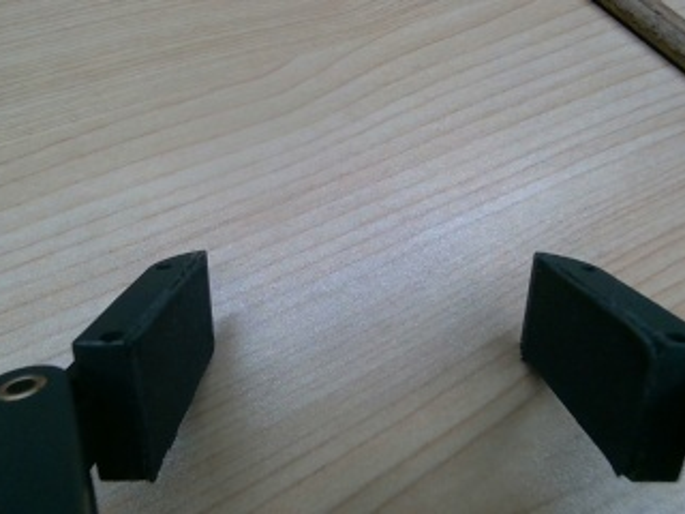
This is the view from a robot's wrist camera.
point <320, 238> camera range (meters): 0.119
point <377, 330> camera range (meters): 0.108
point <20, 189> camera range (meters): 0.123
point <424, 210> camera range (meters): 0.125
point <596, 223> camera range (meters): 0.125
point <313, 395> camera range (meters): 0.100
